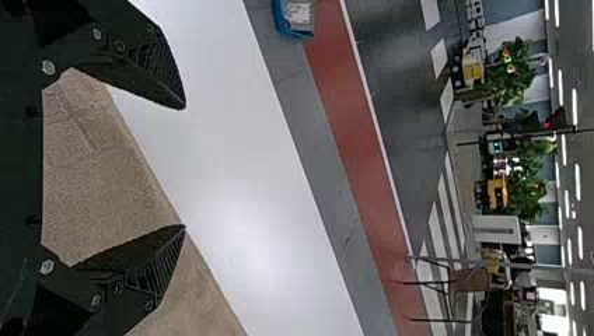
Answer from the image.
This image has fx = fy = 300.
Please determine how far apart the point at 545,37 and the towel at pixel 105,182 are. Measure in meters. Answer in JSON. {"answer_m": 11.866}
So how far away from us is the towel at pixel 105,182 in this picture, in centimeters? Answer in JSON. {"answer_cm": 23.5}
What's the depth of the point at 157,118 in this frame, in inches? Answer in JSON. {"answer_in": 11.0}
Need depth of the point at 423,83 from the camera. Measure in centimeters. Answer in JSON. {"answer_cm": 497.8}
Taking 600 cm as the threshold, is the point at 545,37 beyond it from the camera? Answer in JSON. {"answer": true}
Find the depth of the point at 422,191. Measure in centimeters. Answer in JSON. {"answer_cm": 418.2}
